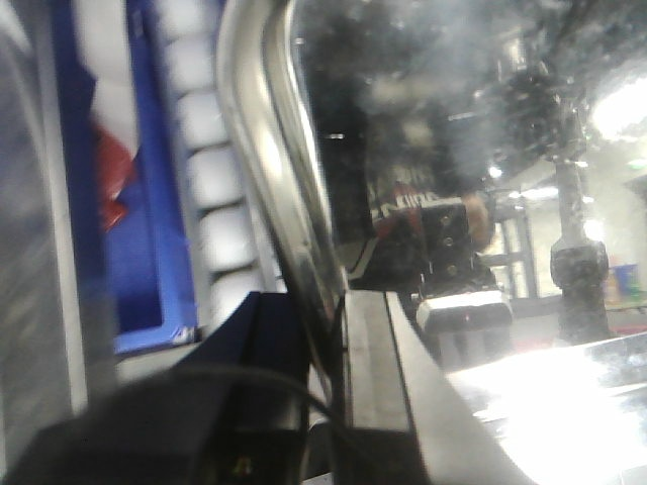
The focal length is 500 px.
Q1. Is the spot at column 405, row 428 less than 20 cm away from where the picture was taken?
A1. Yes.

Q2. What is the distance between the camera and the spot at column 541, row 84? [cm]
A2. About 22.5 cm.

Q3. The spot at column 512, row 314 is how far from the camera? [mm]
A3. About 264 mm.

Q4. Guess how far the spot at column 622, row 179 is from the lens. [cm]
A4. About 25.1 cm.

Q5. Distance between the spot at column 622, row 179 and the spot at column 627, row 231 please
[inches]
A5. About 1.1 in.

